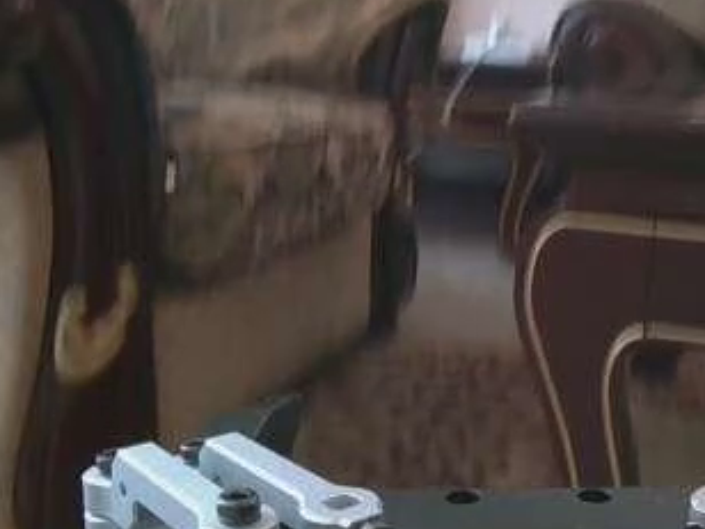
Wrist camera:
**Question:** Quick one: depth of the surface at (465, 429)? Report lengths in feet. Say it as you would aloud.
**Answer:** four feet

**Question:** What's the range from the camera to the surface at (351, 204)? Report lengths in feet. Say it as you would aloud.
**Answer:** four feet

**Question:** Next, the distance between the surface at (337, 346) and the surface at (465, 429). Report lengths in feet. Say it as you would aloud.
**Answer:** one foot

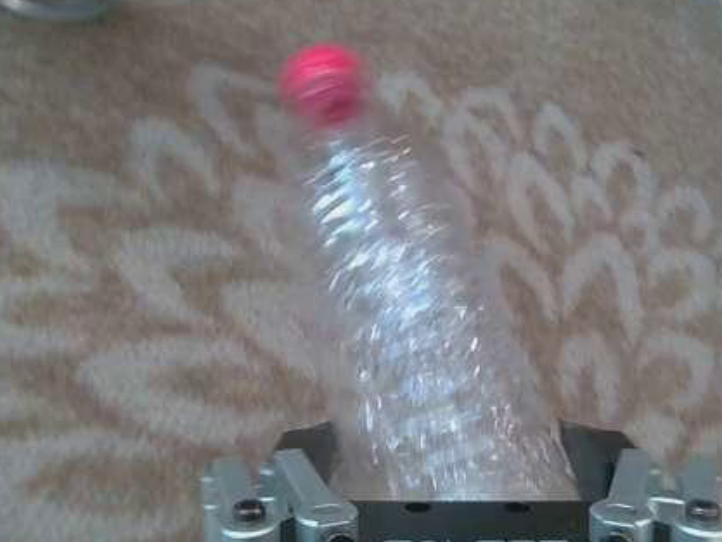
**Question:** Quick one: depth of the surface at (399, 89)? Report lengths in feet. Say it as you would aloud.
**Answer:** one foot

**Question:** What's the range from the camera to the surface at (208, 54)? Report lengths in feet. Say it as you would aloud.
**Answer:** one foot

**Question:** Next, the distance between the surface at (580, 9) and the surface at (128, 161). Report lengths in feet. Say it as you would aloud.
**Answer:** one foot

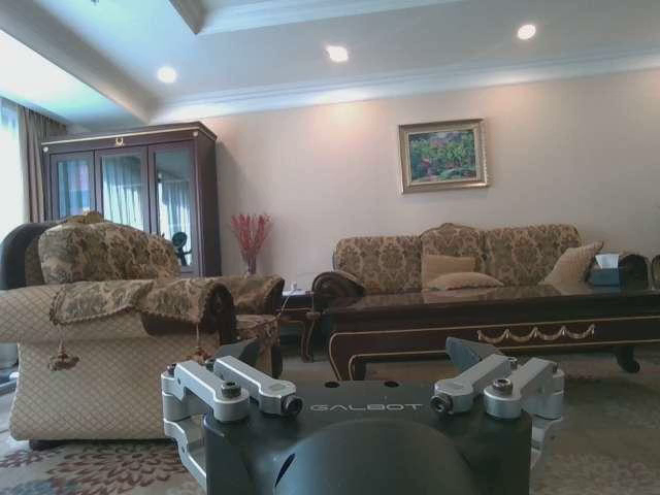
**Question:** Quick one: depth of the surface at (423, 227)? Report lengths in feet. Say it as you would aloud.
**Answer:** thirteen feet

**Question:** What's the range from the camera to the surface at (479, 114)? Report lengths in feet. Say it as you would aloud.
**Answer:** thirteen feet

**Question:** Next, the distance between the surface at (423, 227) and the surface at (46, 414). Report lengths in feet. Say it as you would aloud.
**Answer:** ten feet

